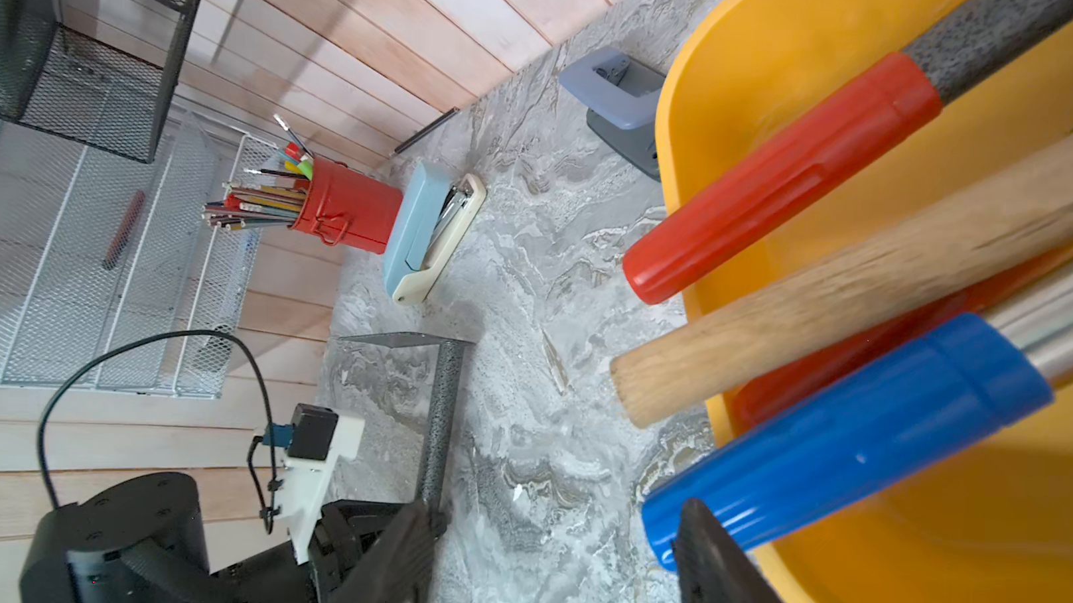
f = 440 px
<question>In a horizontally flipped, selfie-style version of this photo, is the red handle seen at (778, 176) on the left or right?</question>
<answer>left</answer>
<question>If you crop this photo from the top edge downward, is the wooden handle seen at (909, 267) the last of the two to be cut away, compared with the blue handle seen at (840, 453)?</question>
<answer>no</answer>
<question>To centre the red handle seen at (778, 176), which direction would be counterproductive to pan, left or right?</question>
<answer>left</answer>
